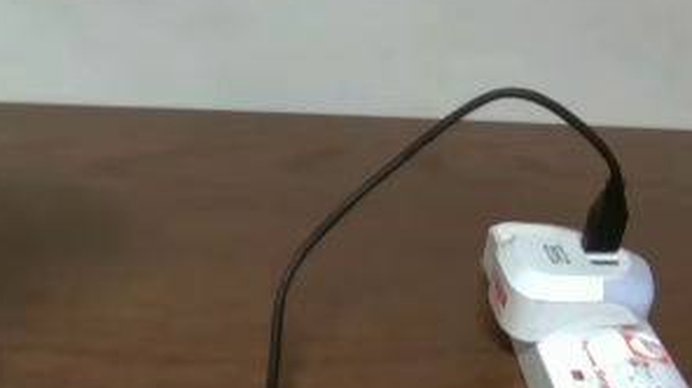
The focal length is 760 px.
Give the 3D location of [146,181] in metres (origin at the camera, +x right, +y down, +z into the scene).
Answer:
(-0.138, -0.009, 0.519)

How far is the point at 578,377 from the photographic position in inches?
12.82

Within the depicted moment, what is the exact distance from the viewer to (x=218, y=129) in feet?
1.95

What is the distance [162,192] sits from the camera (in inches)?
19.82

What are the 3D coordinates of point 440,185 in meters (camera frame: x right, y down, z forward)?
(0.066, -0.005, 0.536)

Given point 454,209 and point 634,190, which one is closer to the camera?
point 454,209

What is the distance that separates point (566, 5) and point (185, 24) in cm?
29.2

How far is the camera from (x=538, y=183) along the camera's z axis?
1.797ft

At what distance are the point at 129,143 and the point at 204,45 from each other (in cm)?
9.7

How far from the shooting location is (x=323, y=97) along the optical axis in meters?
0.62

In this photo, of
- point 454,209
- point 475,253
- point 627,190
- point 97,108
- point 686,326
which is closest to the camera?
point 686,326

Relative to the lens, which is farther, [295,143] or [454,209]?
[295,143]

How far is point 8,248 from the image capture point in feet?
1.43

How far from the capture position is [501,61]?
612 mm

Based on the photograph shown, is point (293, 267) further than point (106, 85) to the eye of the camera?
No

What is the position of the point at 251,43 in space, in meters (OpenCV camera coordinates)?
(-0.074, -0.117, 0.595)

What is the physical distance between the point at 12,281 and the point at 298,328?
0.528 ft

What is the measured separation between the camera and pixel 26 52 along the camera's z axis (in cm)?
58.9

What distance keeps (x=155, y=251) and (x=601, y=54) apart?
38.6 centimetres

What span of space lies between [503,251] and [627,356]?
7.2 centimetres

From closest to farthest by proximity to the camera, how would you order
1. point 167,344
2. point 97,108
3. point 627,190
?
1. point 167,344
2. point 627,190
3. point 97,108

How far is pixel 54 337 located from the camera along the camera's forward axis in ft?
1.21

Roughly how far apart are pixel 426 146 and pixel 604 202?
9.77 inches
